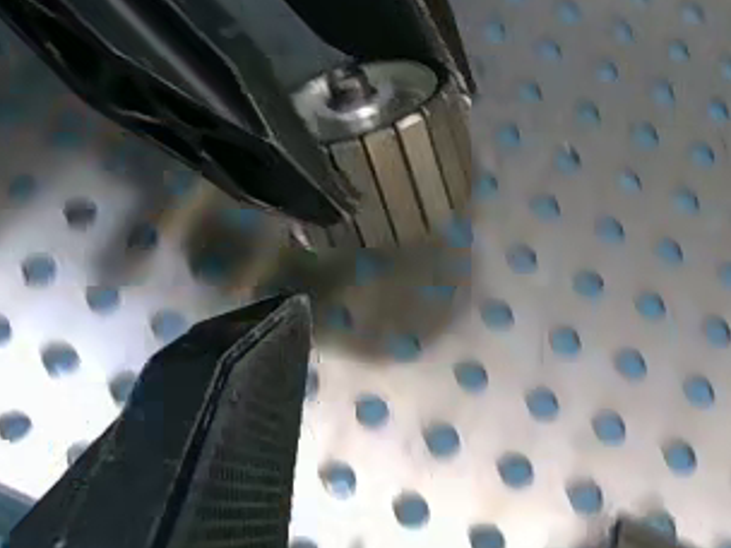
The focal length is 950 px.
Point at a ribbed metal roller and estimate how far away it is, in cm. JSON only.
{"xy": [388, 121], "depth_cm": 16.5}
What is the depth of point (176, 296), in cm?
19.4
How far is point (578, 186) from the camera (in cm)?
21.9
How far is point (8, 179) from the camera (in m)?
0.204
